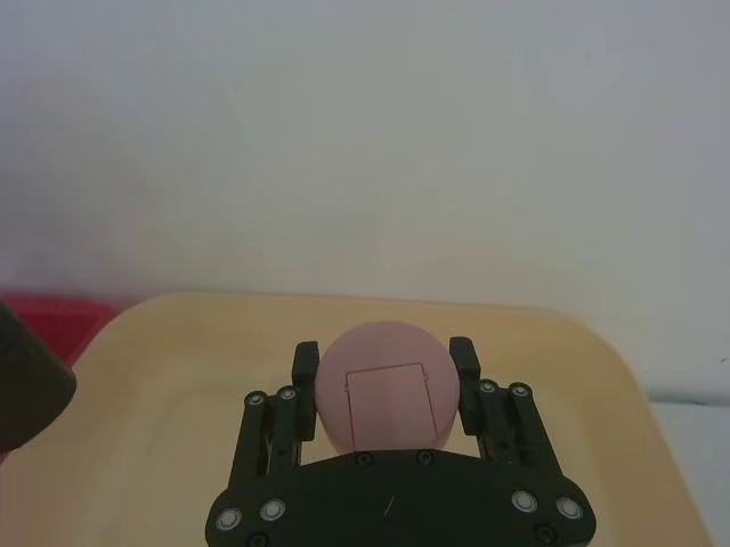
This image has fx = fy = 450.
In camera coordinates, the surface at <99, 494> has a depth of 0.29 m.
From the surface at <213, 528> to the surface at <99, 494> it is 0.25 m.
For the surface at <213, 528> versus the surface at <75, 364>, closer to the camera is the surface at <213, 528>.
The surface at <284, 222> appears at a camera distance of 0.29 m.
The estimated depth of the surface at <391, 182> from the camera is 0.26 m.
The surface at <577, 519> is at a depth of 0.10 m.
